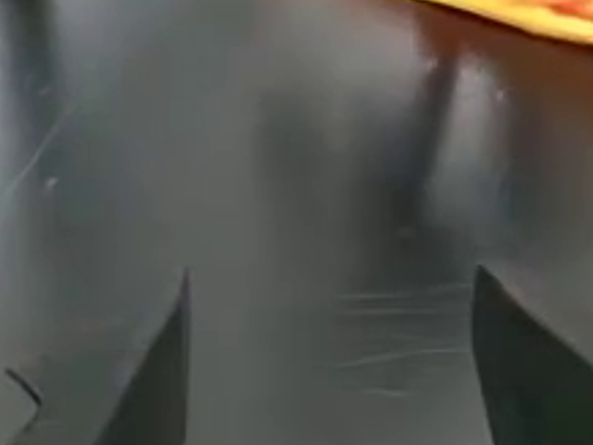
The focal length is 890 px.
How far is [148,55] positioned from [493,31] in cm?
13.6

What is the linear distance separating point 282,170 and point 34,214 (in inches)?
2.99

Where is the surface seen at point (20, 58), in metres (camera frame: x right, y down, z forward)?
(-0.110, -0.065, 0.343)

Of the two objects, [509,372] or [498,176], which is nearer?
[509,372]

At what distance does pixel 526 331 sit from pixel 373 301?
0.133 meters

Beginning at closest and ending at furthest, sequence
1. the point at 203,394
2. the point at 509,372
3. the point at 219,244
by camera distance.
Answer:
the point at 509,372 → the point at 203,394 → the point at 219,244

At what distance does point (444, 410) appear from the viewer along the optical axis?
0.196 metres

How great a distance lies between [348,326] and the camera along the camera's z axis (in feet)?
0.714

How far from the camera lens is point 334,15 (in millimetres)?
367

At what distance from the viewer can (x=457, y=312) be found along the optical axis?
0.725ft

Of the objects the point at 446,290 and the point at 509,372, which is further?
the point at 446,290

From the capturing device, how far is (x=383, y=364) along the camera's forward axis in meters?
0.207

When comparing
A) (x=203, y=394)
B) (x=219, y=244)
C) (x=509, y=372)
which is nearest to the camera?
(x=509, y=372)

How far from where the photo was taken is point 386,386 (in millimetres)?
202

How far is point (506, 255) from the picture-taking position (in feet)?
0.780

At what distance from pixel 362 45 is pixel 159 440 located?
27.3 cm

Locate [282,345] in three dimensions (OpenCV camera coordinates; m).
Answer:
(-0.004, 0.029, 0.213)

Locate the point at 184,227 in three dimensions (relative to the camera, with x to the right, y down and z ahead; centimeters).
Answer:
(-3.2, 0.1, 25.2)

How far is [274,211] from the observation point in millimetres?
257

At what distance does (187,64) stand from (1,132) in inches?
2.98

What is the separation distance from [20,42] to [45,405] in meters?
0.314

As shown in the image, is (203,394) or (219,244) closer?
(203,394)

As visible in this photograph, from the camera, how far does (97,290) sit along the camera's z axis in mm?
231
